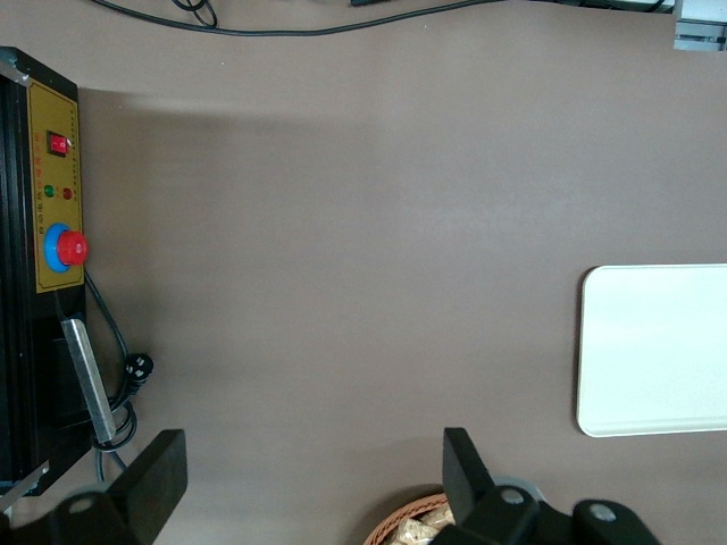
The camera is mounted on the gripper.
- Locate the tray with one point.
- (653, 346)
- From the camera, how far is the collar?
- I can't spot any collar.
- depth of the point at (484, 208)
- 0.607 m.
